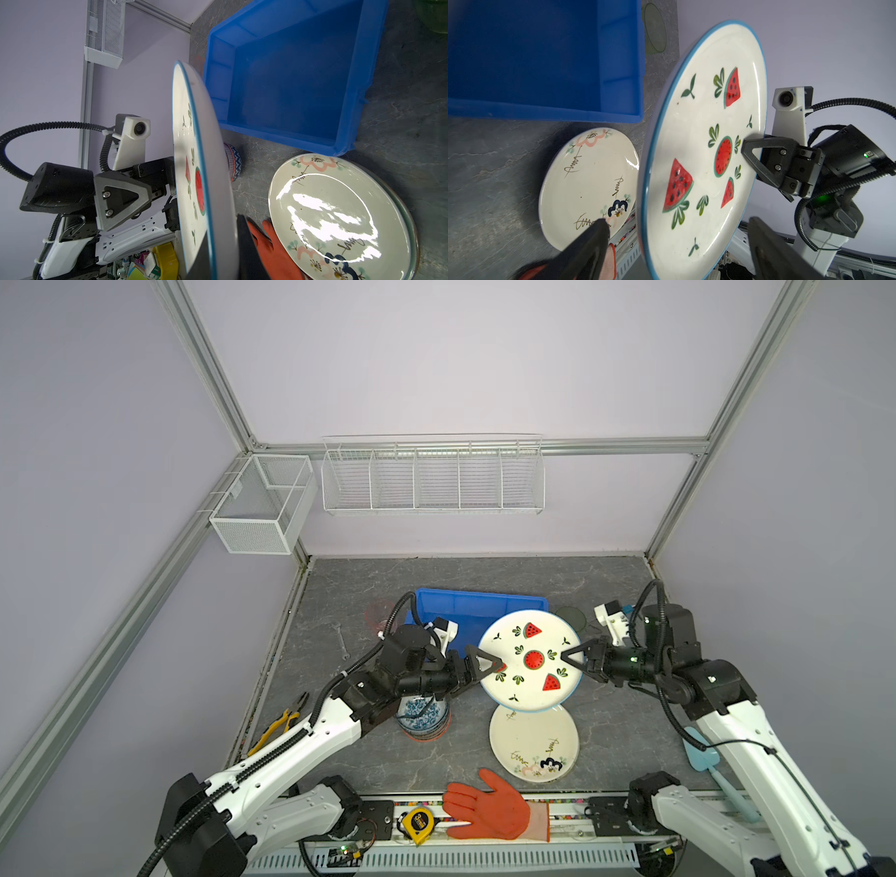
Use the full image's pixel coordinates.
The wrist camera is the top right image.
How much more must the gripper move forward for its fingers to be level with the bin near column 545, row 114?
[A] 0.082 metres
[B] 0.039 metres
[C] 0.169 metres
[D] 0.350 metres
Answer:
[A] 0.082 metres
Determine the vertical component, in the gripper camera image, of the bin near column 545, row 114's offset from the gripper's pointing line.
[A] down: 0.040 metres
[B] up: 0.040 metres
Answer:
[B] up: 0.040 metres
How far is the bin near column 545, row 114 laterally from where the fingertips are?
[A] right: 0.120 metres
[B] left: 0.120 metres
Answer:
[B] left: 0.120 metres
